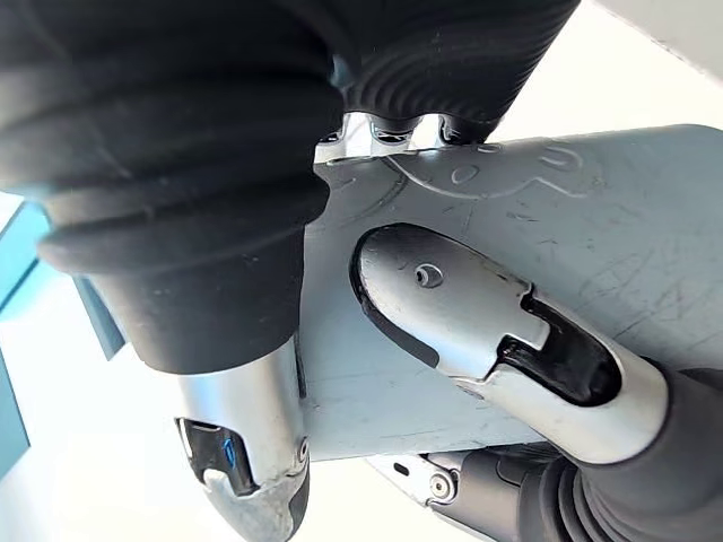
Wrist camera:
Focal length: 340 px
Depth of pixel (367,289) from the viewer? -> approx. 70 millimetres
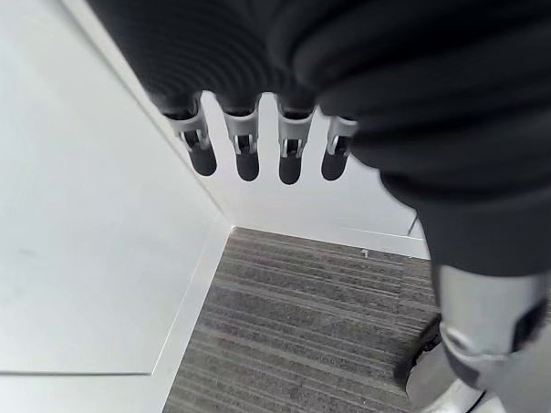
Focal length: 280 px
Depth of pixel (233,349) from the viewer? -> approx. 606 millimetres
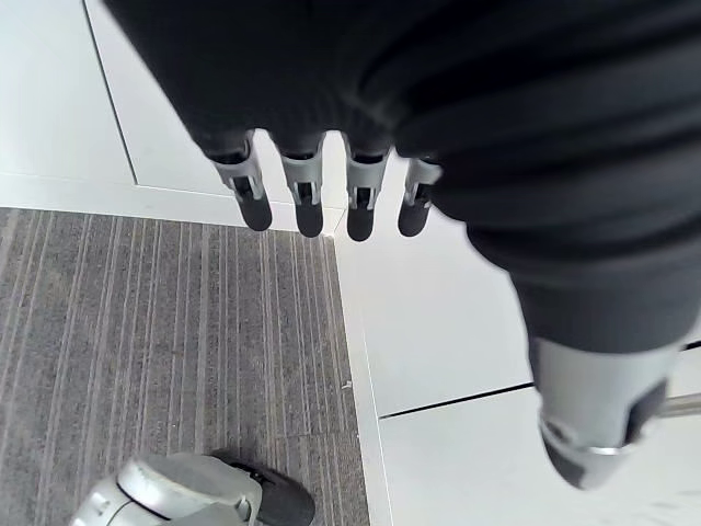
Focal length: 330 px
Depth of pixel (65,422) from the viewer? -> approx. 475 millimetres
